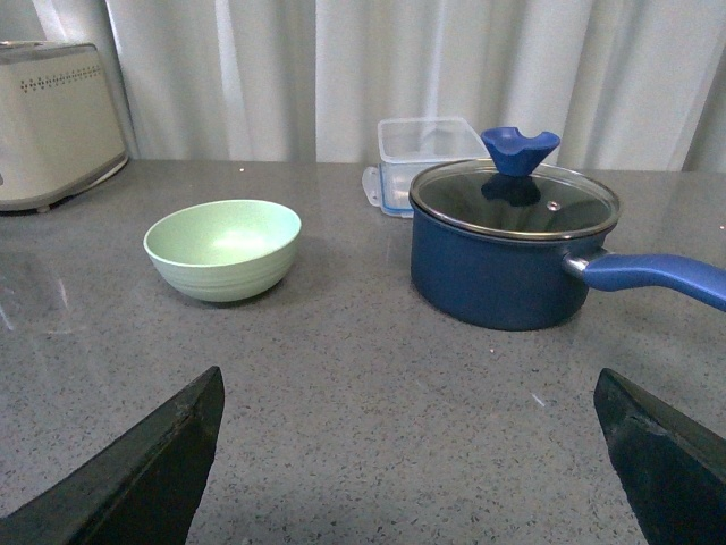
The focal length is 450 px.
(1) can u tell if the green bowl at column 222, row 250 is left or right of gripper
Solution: Left
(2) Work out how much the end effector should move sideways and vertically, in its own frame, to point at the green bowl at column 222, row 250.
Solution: 15.0 cm left, then 13.3 cm down
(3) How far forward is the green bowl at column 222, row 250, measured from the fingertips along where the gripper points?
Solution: 32.9 cm
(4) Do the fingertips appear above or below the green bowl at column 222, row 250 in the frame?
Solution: Below
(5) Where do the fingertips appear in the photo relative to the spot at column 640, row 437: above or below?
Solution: Above
